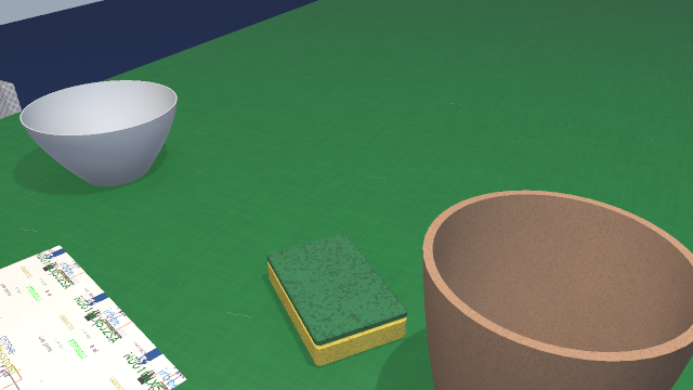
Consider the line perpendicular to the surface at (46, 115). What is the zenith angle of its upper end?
69 degrees
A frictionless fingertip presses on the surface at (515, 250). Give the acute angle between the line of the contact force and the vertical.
83 degrees
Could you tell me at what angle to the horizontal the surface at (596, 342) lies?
80 degrees
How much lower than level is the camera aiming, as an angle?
30 degrees
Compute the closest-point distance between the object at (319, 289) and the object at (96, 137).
19.4 centimetres
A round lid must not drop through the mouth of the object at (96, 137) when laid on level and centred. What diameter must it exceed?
14.6 centimetres
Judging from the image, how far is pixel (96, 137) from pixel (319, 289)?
26.5 centimetres
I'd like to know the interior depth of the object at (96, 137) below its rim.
7.3 centimetres
